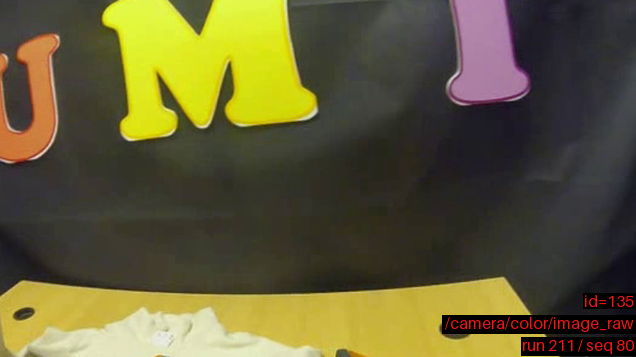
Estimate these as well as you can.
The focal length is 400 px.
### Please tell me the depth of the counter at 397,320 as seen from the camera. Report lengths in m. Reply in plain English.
The scene depth at the counter at 397,320 is 0.608 m.

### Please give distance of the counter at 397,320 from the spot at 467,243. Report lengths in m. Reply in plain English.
A straight line from the counter at 397,320 to the spot at 467,243 would be 0.211 m long.

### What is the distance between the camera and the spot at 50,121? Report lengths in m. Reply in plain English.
Judging by eye, the spot at 50,121 is 0.646 m from the camera.

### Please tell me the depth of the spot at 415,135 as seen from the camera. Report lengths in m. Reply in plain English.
The depth of the spot at 415,135 is 0.633 m.

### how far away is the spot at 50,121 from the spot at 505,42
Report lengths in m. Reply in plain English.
As the crow flies, the spot at 505,42 to the spot at 50,121 is 0.882 m.

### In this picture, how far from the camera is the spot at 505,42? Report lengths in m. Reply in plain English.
Measured from the camera, the spot at 505,42 is 0.578 m away.

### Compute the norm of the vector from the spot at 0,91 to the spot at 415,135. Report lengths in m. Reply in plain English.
The actual distance between the spot at 0,91 and the spot at 415,135 is close to 0.870 m.

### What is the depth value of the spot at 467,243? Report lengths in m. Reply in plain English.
The range from the camera to the spot at 467,243 is 0.684 m.

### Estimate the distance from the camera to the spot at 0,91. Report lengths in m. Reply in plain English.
The depth of the spot at 0,91 is 0.626 m.

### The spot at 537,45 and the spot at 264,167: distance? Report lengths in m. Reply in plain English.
Between the spot at 537,45 and the spot at 264,167, the distance is 0.555 m.

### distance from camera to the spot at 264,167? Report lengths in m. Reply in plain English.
From where the picture was taken, the spot at 264,167 is about 0.656 m away.

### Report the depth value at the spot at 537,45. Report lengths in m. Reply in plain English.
The camera sees the spot at 537,45 at a depth of 0.572 m.

